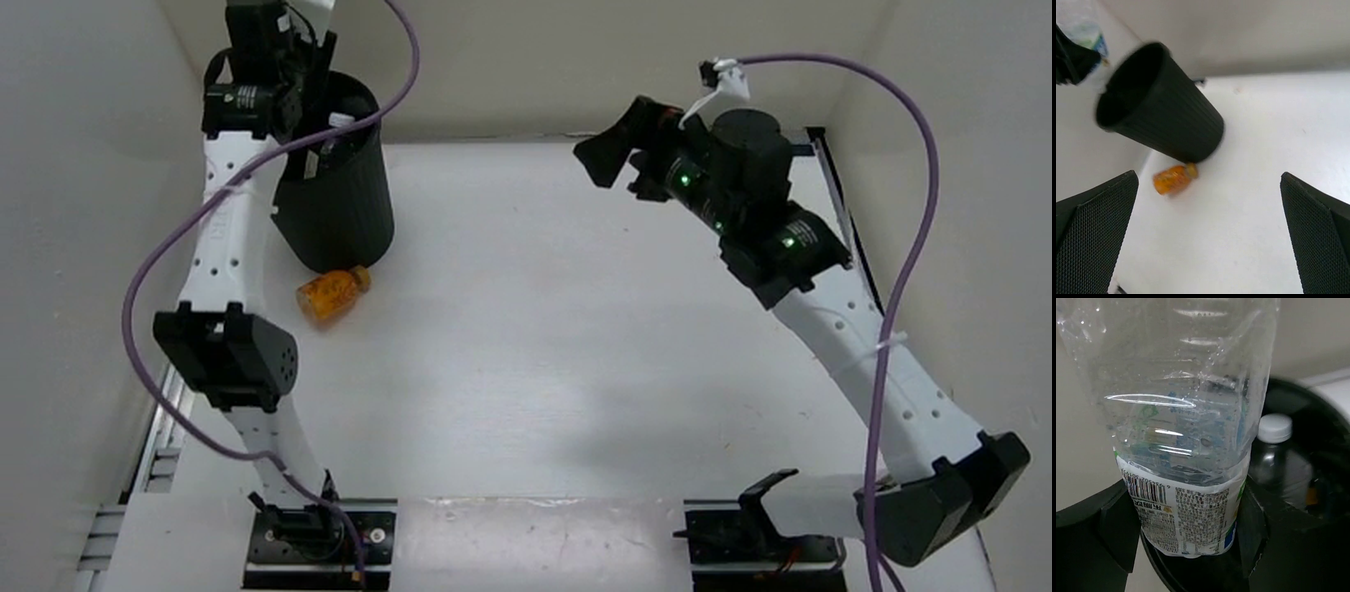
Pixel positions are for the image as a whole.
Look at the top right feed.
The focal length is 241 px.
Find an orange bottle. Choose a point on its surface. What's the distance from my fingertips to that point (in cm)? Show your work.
Where the fingertips would meet: at (1208, 177), depth ≈ 14.9 cm
Orange bottle: at (1172, 179), depth ≈ 64.2 cm
Ahead = object depth - fingertip depth = 64.2 - 14.9 = 49.3 cm
Right of the fingertips ≈ -11.6 cm
Down from the fingertips ≈ 6.0 cm
Straight-line distance = √(ahead² + right² + down²) = √(49.3² + (-11.6)² + 6.0²) = 51.0 cm
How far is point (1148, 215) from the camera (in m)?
0.714
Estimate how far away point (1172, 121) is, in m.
0.526
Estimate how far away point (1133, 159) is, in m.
0.895
